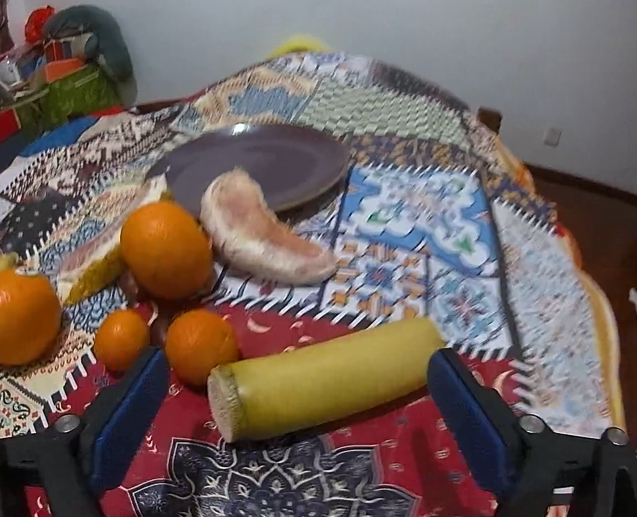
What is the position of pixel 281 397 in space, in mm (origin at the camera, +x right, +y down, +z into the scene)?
(-14, 55, 129)

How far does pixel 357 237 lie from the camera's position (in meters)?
0.243

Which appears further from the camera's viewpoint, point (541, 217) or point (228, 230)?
point (541, 217)

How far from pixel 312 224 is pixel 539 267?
200mm

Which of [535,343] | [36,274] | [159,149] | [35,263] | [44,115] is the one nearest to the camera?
[36,274]

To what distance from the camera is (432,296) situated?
215mm

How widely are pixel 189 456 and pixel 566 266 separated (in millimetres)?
333

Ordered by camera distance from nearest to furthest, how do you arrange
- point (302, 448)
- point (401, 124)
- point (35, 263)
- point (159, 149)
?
point (302, 448)
point (35, 263)
point (159, 149)
point (401, 124)

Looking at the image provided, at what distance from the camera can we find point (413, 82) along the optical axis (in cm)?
60.4

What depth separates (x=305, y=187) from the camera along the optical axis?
285 mm

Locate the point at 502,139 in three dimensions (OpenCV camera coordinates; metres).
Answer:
(0.909, -0.582, 1.441)

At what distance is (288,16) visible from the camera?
1.202m

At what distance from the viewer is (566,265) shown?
266 mm

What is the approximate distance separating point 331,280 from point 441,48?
144.8 cm

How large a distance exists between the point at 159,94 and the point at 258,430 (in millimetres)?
1826

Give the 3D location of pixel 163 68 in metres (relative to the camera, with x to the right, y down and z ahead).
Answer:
(-0.749, -0.947, 1.389)

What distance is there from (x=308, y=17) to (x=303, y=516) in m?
1.561

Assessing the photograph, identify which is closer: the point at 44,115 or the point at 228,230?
the point at 228,230

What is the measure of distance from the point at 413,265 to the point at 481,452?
6.56 inches

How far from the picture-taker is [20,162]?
37.2 cm

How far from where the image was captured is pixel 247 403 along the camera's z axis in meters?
0.124

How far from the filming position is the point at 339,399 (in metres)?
0.137

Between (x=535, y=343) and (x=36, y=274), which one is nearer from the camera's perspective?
(x=36, y=274)
